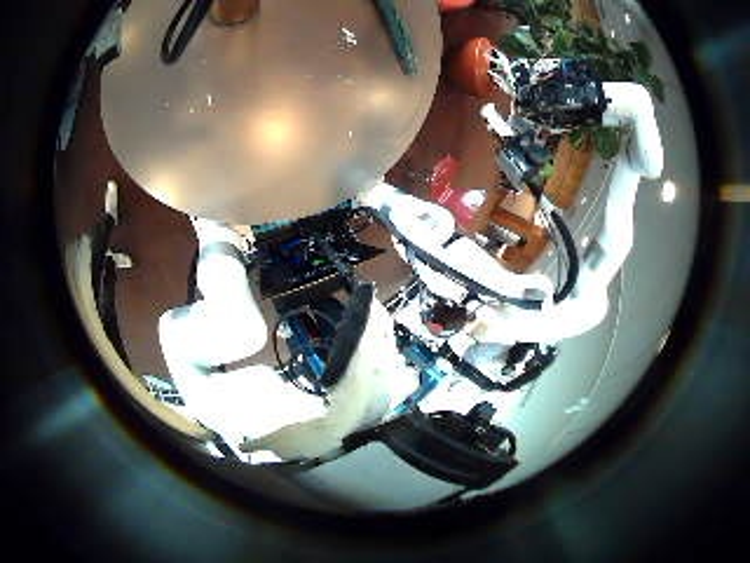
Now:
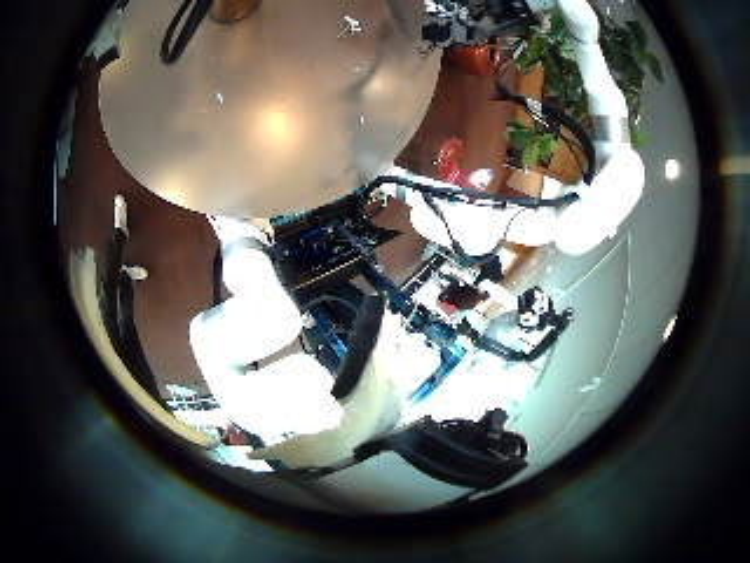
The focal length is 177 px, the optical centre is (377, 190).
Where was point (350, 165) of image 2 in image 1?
[337, 177]
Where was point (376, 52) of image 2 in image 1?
[372, 67]
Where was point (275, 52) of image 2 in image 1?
[272, 59]
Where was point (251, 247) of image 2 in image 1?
[227, 253]
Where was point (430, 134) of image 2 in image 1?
[423, 152]
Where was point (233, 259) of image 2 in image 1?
[208, 262]
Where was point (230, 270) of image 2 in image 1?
[204, 274]
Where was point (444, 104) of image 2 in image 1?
[439, 122]
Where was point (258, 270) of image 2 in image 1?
[232, 277]
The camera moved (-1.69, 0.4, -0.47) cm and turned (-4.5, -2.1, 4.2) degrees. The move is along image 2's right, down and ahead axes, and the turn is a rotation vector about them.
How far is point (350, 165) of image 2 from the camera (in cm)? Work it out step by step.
Match in image 1: (337, 177)
Lens distortion: small
Corrected for the turn = (337, 177) rotated by (4.5, 2.1, -4.2) degrees = (342, 166)
Shift in x = 342 − 350 = -8 px, too small to triangulate
Depth ≈ 44.3 cm
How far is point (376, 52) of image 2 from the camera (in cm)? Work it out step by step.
Match in image 1: (372, 67)
Lens distortion: too large to triangulate
Depth ≈ 35.9 cm
